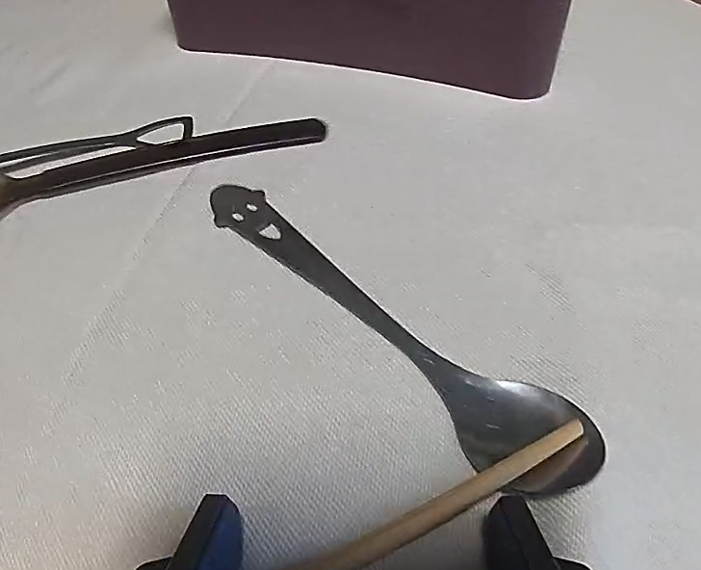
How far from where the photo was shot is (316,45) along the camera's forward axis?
242 mm

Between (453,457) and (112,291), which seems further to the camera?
(112,291)

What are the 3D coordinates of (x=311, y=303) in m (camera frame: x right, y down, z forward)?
(-0.010, 0.005, 0.159)

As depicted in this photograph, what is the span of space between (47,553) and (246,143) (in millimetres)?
148

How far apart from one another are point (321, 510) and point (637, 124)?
198 millimetres

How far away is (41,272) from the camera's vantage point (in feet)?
0.560

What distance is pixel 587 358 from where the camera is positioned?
14.5 cm

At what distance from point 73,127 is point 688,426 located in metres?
0.246

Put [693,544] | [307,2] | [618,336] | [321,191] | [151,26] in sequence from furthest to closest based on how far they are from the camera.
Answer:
[151,26] > [307,2] > [321,191] > [618,336] > [693,544]

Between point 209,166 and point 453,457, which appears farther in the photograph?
point 209,166

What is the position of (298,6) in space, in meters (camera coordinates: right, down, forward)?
(-0.022, -0.118, 0.230)

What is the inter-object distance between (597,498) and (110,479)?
0.113 meters

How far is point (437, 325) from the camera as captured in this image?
0.503 ft

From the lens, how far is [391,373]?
0.144 m

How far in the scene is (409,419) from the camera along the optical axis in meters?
0.135

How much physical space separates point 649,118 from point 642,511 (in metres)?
0.175

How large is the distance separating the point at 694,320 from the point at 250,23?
0.212m

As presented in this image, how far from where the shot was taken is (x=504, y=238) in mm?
174

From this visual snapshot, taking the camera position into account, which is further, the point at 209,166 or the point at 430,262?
the point at 209,166

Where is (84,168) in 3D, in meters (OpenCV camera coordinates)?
(-0.099, -0.046, 0.204)

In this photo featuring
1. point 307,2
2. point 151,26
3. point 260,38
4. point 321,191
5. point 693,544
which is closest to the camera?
point 693,544

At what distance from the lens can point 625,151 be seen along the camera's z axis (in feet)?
0.679

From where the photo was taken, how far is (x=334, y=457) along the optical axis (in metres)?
0.129
